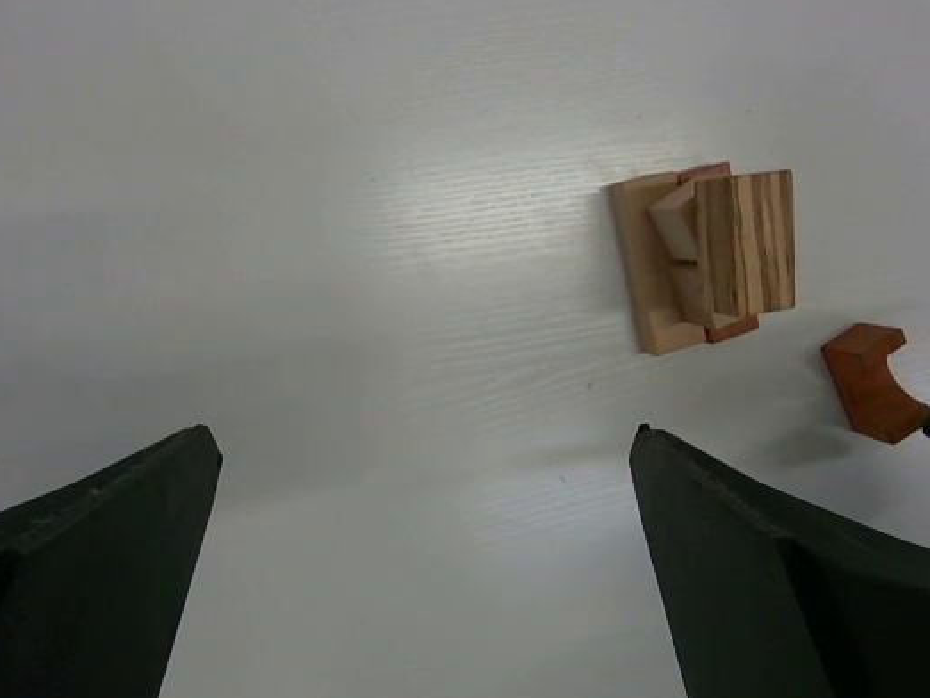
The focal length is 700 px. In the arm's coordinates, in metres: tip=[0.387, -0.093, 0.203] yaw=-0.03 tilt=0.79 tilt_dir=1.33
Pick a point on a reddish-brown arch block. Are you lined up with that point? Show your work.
Reddish-brown arch block: pixel (882, 412)
Where the gripper would land if it went straight down: (353, 351)
Error right in the picture ≈ 0.293 m
Error up in the picture ≈ -0.040 m
Picture right, in the arm's axes = (cos(yaw), sin(yaw)) = (cos(-0.03), sin(-0.03)) = (1.000, -0.030)
Picture up, in the arm's axes = (-sin(yaw), cos(yaw)) = (0.030, 1.000)
Move = error right × picture right + error up × picture up = 0.293 × (1.000, -0.030) + (-0.040) × (0.030, 1.000) = (0.292, -0.049) m
Target = tip + move = (0.387, -0.093) + (0.292, -0.049) = (0.679, -0.142) m
Length of the move = √(0.292² + (-0.049)²) = 0.296 m
Lined up (within 0.02 m)? 0.296 ≥ 0.02, so no
